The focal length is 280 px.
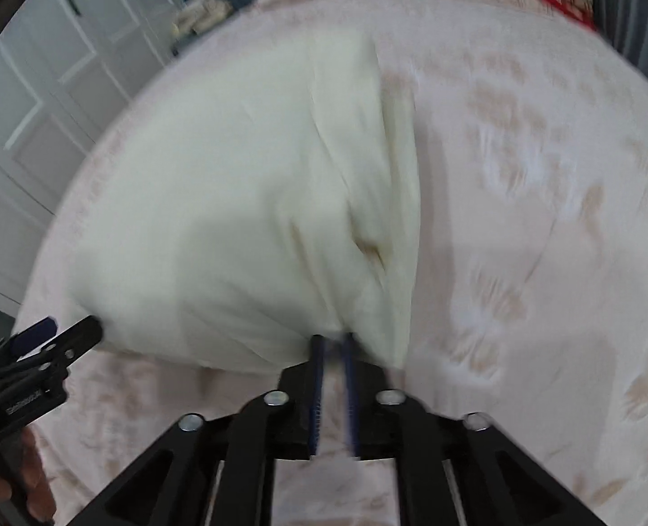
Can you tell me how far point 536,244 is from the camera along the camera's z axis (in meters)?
0.155

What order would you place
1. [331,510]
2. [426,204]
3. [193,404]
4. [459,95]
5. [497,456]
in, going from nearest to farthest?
[497,456], [331,510], [193,404], [426,204], [459,95]

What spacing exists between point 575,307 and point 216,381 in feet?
0.820

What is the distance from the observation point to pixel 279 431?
0.068 m

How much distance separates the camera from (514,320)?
0.457ft

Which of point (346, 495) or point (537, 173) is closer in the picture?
point (346, 495)

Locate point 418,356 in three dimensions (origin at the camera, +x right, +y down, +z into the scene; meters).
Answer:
(0.054, 0.053, 0.147)

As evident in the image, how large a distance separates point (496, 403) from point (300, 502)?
0.424 ft

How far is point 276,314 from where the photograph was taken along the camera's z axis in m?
0.110

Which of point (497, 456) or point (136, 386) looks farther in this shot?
point (136, 386)

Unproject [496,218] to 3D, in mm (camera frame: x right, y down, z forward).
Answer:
(124, -33, 173)

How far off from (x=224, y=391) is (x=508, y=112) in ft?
1.215

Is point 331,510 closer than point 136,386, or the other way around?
point 331,510

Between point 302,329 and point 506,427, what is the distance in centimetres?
13.0

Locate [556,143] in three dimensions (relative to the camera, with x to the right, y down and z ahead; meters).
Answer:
(0.234, -0.128, 0.190)

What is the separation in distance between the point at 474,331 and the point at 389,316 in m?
0.068

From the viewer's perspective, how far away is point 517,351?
13.0 cm

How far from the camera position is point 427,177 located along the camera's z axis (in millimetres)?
203

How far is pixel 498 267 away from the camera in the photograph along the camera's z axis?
15.7 cm

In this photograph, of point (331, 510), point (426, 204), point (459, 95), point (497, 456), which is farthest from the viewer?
point (459, 95)

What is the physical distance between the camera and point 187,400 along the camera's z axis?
0.165m

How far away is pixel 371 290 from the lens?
11.4 centimetres

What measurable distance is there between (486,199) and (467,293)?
0.080 m
